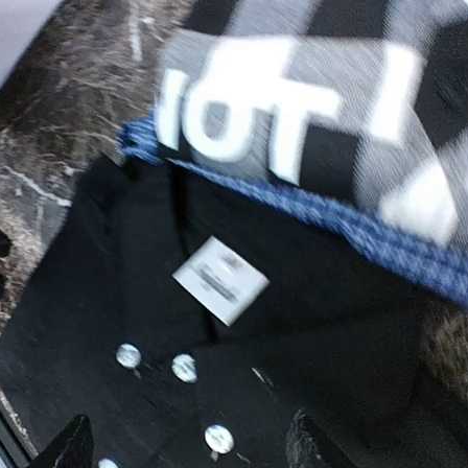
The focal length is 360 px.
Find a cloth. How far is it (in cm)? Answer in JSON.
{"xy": [325, 344], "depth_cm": 12.9}
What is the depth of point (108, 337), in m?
0.188
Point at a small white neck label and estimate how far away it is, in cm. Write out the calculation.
Pixel: (215, 276)
Opposite edges: (194, 254), (249, 305)
Apparent span = √((249 - 194)² + (305 - 254)²) = 75 px
Real span ≈ 3.4 cm
Distance from the camera = focal length · real span / apparent span = 360 · 3.4 / 75 = 16.3 cm
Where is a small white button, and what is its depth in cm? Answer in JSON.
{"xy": [183, 366], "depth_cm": 15.7}
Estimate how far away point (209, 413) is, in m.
0.146
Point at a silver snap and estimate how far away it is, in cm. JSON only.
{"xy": [217, 438], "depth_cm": 14.3}
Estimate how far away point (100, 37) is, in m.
0.275
